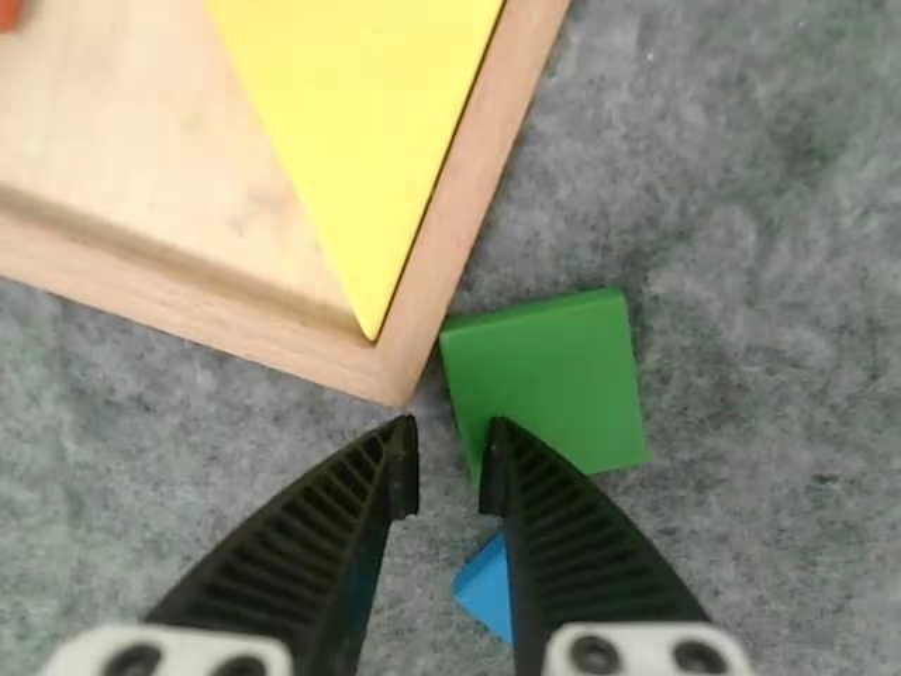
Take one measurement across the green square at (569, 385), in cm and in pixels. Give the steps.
True size ~ 3.6 cm
Opposite edges: (451, 403), (636, 375)
Apparent size = sqrt((636 - 451)**2 + (403 - 375)**2) = 187 px
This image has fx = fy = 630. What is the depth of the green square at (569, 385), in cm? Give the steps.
Distance from the camera = focal length * true size / apparent size = 630 * 3.6 / 187 = 12.1 cm
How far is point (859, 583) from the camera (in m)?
0.14
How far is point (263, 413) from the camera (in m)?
0.13
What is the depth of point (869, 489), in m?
0.14
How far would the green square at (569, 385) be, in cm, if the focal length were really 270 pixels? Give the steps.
Distance from the camera = focal length * true size / apparent size = 270 * 3.6 / 187 = 5.2 cm
